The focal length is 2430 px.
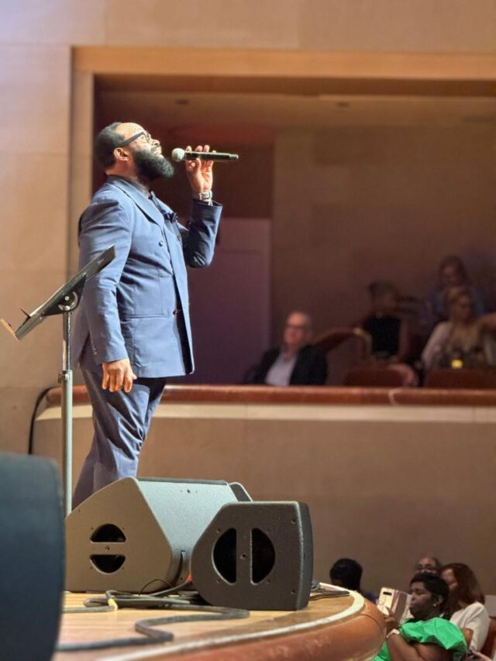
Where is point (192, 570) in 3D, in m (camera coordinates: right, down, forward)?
(-0.13, 0.55, 5.54)

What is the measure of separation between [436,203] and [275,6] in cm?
717

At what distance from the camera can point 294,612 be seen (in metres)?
5.33

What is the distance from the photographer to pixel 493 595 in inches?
446

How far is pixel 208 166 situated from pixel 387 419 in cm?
420

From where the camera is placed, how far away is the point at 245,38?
1297cm

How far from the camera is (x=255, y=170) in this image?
2024 cm

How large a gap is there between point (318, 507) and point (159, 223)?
421cm

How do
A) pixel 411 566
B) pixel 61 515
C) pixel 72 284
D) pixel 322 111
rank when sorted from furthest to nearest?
pixel 322 111 → pixel 411 566 → pixel 72 284 → pixel 61 515

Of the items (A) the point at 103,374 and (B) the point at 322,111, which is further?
(B) the point at 322,111

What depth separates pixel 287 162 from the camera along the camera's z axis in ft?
65.2

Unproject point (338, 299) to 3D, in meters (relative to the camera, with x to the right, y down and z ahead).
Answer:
(0.74, -0.25, 19.98)

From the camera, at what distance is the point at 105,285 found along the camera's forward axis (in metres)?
7.11

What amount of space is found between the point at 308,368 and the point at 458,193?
6.58 metres

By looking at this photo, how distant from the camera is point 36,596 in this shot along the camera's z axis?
11.7 ft

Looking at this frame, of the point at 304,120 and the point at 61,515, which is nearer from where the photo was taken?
the point at 61,515

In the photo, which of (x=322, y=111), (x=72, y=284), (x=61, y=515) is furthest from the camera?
(x=322, y=111)

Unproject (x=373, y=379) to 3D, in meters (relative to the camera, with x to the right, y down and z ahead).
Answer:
(0.69, 0.27, 13.40)

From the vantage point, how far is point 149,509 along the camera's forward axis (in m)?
5.86

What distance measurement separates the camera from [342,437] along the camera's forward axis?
11689 millimetres

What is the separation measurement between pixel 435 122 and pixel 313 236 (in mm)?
2574

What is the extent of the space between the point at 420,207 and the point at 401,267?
1.75 ft

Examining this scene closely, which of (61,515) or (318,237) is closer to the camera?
(61,515)
